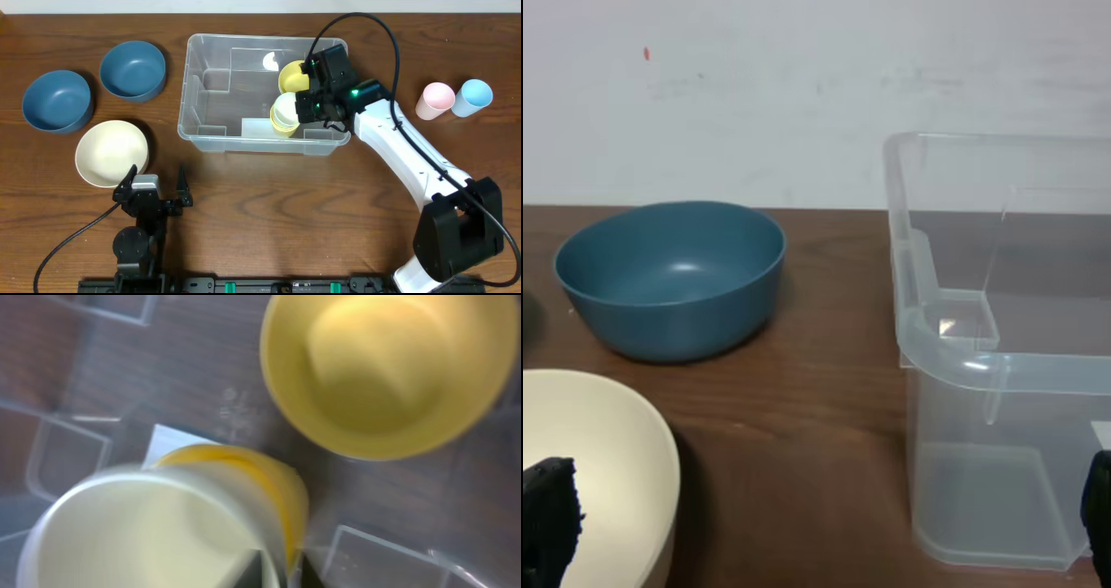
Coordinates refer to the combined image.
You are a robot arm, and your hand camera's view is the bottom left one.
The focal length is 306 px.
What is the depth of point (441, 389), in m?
0.181
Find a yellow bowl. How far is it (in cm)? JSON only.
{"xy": [387, 371], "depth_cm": 19.6}
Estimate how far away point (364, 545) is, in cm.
21.4
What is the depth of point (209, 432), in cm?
24.1
